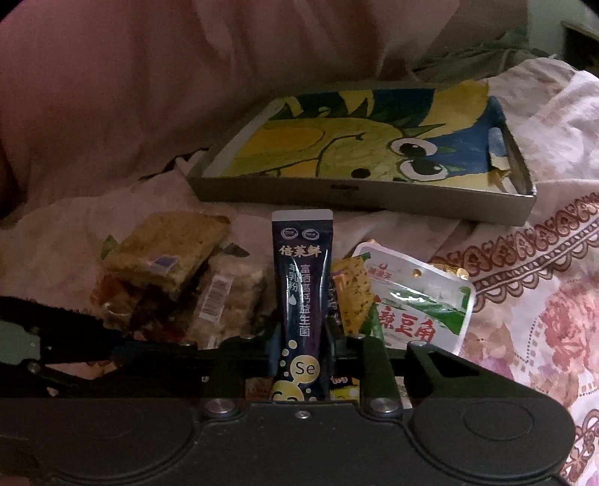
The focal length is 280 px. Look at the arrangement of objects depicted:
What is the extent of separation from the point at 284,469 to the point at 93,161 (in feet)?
1.855

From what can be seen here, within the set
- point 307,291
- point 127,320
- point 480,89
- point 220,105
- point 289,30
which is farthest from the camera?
point 220,105

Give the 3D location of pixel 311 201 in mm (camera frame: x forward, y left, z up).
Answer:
(253, -8, 52)

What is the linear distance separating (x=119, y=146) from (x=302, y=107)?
1.103 feet

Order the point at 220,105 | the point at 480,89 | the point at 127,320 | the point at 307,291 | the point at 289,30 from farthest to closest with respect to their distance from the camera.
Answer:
the point at 220,105
the point at 289,30
the point at 480,89
the point at 127,320
the point at 307,291

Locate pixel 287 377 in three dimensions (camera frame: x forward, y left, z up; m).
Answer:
(0.121, 0.007, -0.055)

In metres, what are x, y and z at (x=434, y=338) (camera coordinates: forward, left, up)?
(0.163, -0.086, -0.052)

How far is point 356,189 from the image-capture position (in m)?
0.226

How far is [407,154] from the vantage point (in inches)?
11.03

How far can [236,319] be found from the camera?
0.168 meters

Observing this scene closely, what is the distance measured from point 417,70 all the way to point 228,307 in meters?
0.528

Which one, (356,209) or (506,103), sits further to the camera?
(506,103)

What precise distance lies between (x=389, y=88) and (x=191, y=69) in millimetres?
311

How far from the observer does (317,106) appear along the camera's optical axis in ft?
1.328

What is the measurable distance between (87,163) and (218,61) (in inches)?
11.98

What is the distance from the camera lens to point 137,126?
0.399 meters

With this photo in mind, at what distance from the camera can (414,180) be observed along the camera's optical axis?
25.4 centimetres

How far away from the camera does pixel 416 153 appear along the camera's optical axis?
280mm

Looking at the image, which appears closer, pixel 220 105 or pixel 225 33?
pixel 225 33

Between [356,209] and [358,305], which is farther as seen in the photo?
[356,209]

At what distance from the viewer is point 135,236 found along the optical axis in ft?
0.682

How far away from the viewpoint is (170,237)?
0.209 meters

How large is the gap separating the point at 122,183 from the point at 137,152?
0.072m
